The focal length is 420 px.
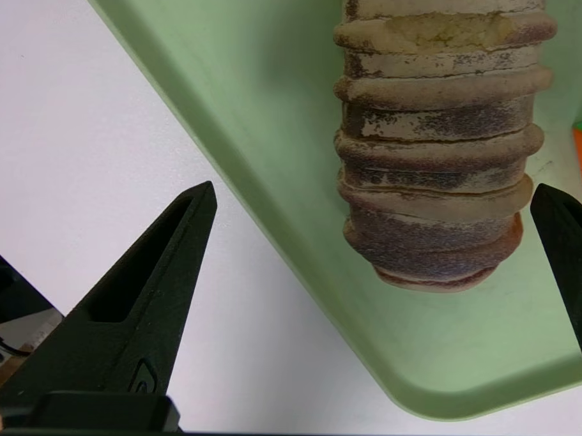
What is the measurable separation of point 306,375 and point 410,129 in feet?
0.530

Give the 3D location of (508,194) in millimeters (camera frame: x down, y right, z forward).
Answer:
(-7, 69, 124)

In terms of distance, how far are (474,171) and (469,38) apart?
3.7cm

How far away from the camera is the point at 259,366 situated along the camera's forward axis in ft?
0.769

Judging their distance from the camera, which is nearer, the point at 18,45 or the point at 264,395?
the point at 18,45

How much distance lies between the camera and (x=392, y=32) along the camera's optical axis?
111 mm

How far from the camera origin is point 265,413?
0.825ft

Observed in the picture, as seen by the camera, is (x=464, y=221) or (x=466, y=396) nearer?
(x=464, y=221)

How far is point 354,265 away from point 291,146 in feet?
0.205

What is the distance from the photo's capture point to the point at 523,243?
0.170 metres

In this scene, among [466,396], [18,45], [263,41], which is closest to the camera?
[263,41]

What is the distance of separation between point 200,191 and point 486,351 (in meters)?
0.167

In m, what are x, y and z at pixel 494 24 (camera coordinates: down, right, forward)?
(-0.051, 0.054, 0.103)

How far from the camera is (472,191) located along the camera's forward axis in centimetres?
12.3

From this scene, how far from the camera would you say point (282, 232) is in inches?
7.42

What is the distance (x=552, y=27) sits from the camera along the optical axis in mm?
105

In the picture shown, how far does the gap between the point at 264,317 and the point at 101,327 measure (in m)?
0.148

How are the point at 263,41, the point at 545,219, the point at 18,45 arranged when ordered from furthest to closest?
the point at 18,45 → the point at 263,41 → the point at 545,219

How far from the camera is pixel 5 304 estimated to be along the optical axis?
1.462 ft

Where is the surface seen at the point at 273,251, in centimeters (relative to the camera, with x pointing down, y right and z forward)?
(1.6, -0.8, 20.0)

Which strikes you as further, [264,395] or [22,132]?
[264,395]

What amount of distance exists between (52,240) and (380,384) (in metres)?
0.181

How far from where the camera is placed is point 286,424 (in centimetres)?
25.2
